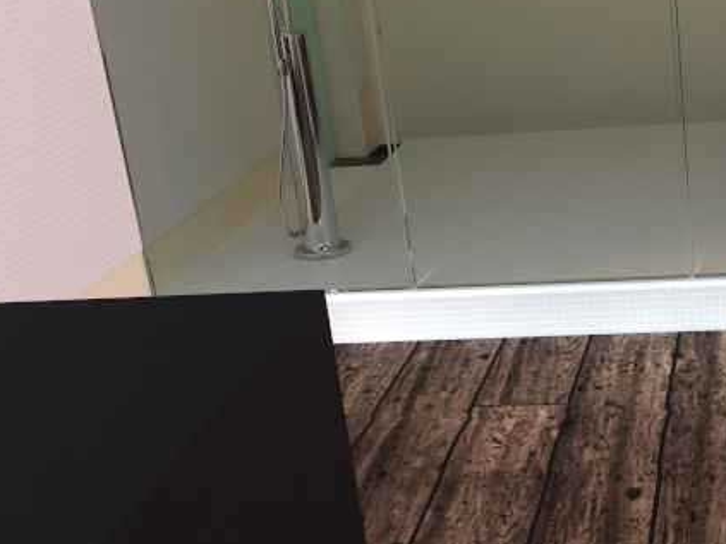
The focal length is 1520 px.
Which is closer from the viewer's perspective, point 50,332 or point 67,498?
point 67,498

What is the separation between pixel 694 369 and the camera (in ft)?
10.9

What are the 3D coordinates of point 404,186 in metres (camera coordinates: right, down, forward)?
(0.10, -0.20, 3.64)

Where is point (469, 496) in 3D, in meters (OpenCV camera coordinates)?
(0.20, 0.42, 2.84)

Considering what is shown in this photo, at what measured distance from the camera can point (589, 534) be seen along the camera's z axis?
2.62 m

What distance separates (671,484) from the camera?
2.77 metres

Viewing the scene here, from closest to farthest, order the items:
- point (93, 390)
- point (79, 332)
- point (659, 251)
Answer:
point (93, 390) → point (79, 332) → point (659, 251)

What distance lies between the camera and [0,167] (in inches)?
127

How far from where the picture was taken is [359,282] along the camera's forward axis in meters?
3.76

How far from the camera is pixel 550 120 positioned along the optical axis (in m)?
3.51

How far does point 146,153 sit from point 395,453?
1.12 metres

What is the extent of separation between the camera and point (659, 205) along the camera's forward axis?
11.5 feet

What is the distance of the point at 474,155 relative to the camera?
3.58m

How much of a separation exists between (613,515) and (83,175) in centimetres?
155

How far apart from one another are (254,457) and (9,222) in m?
2.06

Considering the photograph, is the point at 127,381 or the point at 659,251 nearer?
the point at 127,381

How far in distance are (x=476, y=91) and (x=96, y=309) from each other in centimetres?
211

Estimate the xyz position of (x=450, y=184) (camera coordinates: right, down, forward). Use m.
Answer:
(0.21, -0.21, 3.62)

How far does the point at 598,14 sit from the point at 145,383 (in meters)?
2.32

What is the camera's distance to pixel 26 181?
332cm

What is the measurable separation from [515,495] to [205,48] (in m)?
1.41

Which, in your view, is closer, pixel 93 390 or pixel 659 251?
pixel 93 390

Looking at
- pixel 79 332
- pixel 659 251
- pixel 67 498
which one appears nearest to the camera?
pixel 67 498
